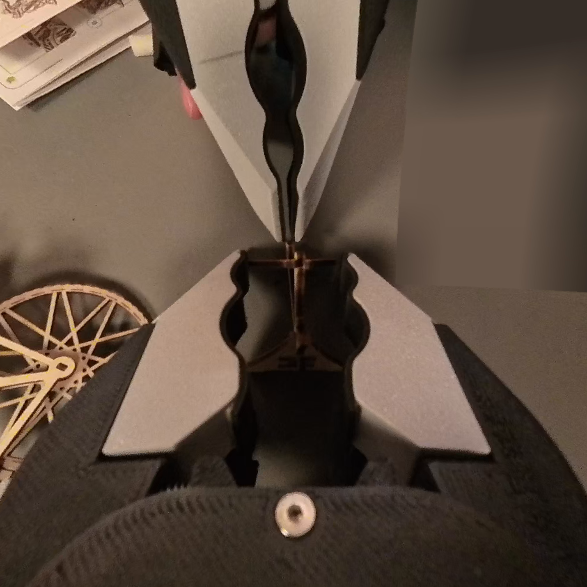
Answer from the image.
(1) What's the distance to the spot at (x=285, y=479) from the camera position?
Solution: That's 130 mm.
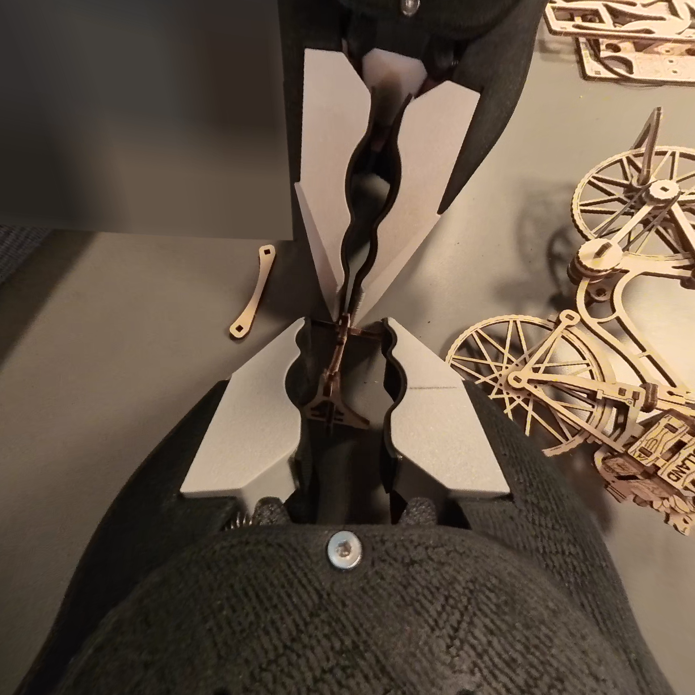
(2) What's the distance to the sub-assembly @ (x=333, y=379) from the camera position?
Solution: That's 128 mm.
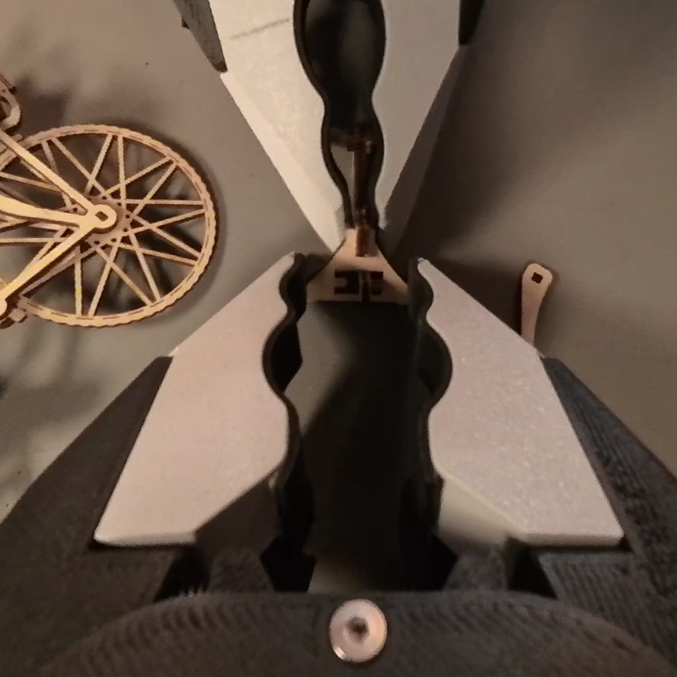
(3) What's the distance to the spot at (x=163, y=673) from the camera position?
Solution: That's 50 mm.
